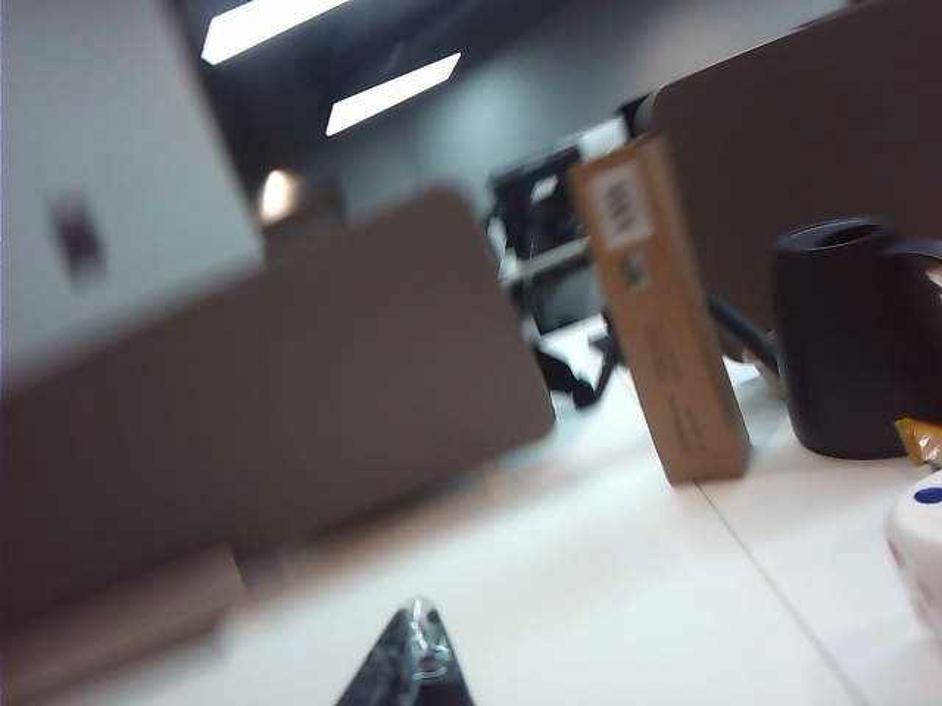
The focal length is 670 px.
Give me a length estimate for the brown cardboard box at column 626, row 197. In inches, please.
Approximately 11.5 in
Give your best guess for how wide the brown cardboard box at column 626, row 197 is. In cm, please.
Approximately 7.8 cm
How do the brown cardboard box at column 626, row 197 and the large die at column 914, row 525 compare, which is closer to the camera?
The large die
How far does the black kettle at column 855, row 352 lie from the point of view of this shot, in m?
Approximately 0.508 m
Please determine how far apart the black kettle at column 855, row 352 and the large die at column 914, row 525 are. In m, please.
Approximately 0.236 m
